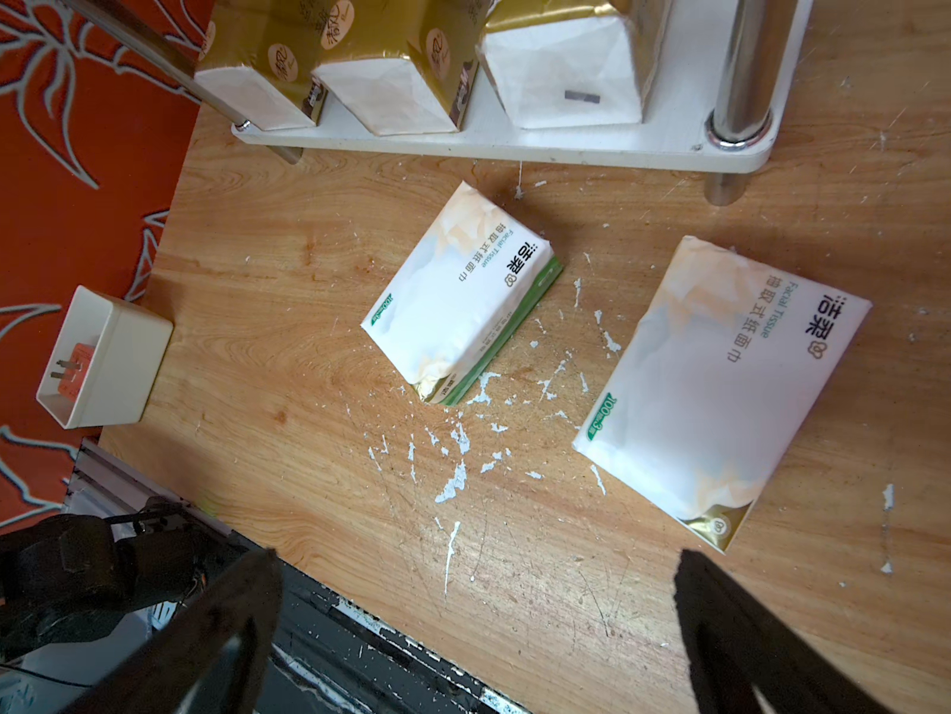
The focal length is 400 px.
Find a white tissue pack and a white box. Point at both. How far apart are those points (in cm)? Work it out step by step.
White tissue pack: at (742, 338), depth ≈ 20.5 cm
White box: at (108, 323), depth ≈ 47.0 cm
Offset in the image plane ≈ 57.5 cm
Depth offset = 47.0 − 20.5 = 26.5 cm
Straight-line distance = √(offset in the image plane² + depth offset²) = √(57.5² + 26.5²) = 63.3 cm
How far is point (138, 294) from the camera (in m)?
0.622
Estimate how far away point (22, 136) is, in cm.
49.5
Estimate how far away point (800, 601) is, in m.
0.218
